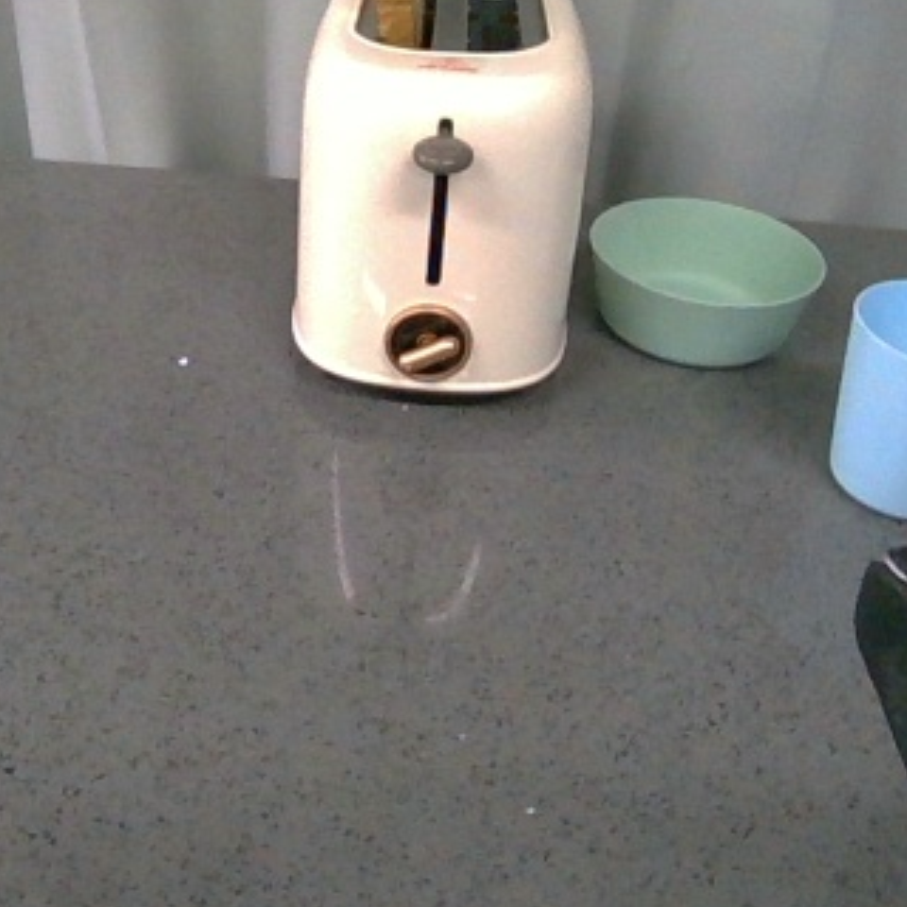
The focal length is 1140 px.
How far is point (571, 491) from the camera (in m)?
0.493
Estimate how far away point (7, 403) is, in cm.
54.8
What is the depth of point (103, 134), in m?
0.770
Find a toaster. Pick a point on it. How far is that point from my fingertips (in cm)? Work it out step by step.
Where the fingertips would meet: at (398, 579), depth ≈ 10.2 cm
Toaster: at (443, 148), depth ≈ 45.1 cm
Forward = object depth - fingertip depth = 45.1 - 10.2 = 34.9 cm
Right of the fingertips ≈ 4.9 cm
Down from the fingertips ≈ -9.8 cm
Total distance = sqrt(forward^2 + right^2 + down^2) = sqrt(34.9^2 + 4.9^2 + (-9.8)^2) = 36.6 cm
